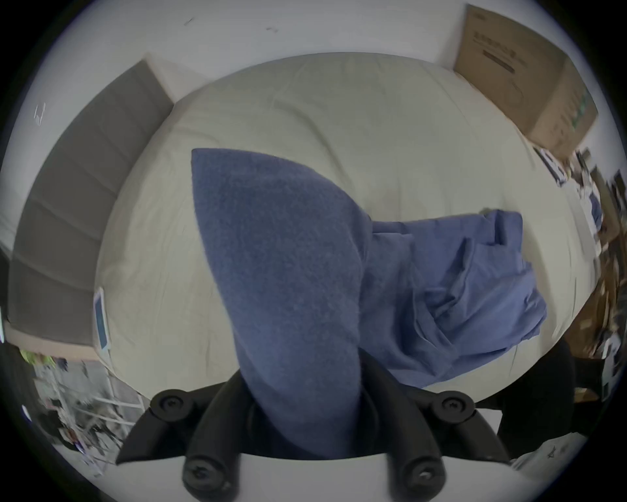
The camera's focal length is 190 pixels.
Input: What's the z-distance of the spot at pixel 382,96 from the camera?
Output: 0.322 m
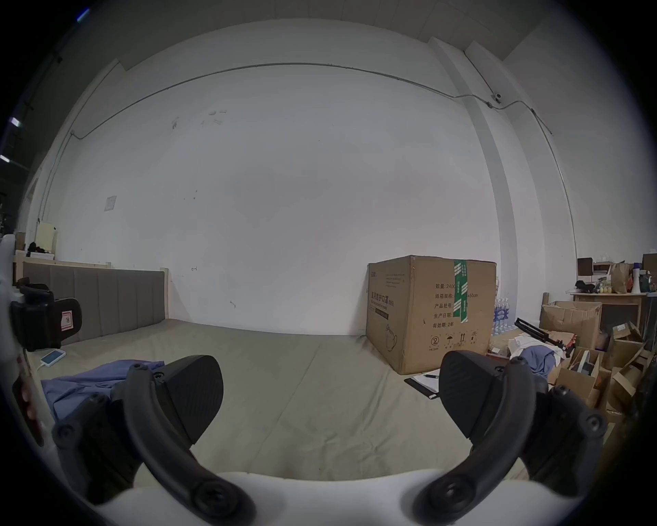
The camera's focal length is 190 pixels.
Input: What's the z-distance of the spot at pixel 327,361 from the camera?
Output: 0.826 m
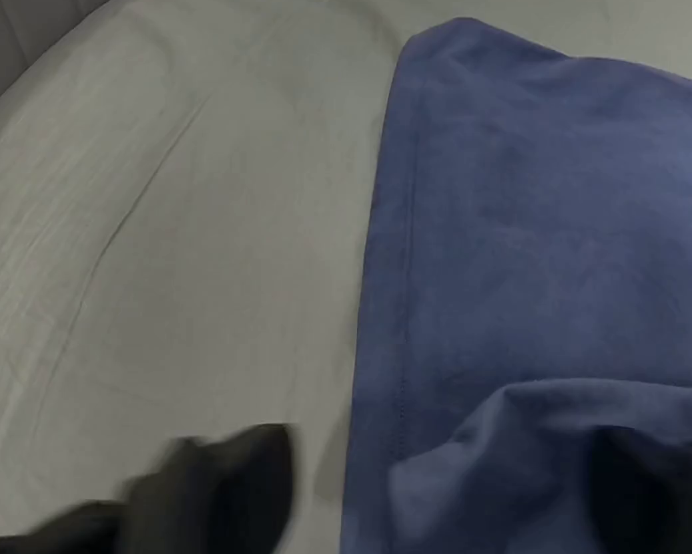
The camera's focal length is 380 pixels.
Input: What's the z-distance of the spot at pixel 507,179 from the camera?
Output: 0.161 m
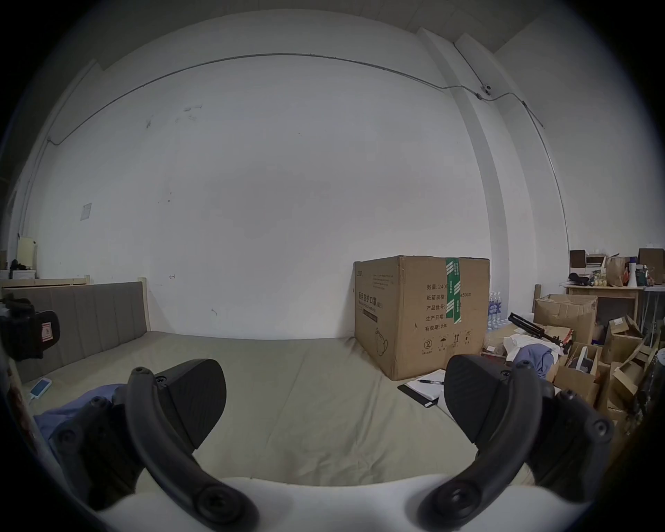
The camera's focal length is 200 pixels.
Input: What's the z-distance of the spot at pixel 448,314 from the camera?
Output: 0.714 m
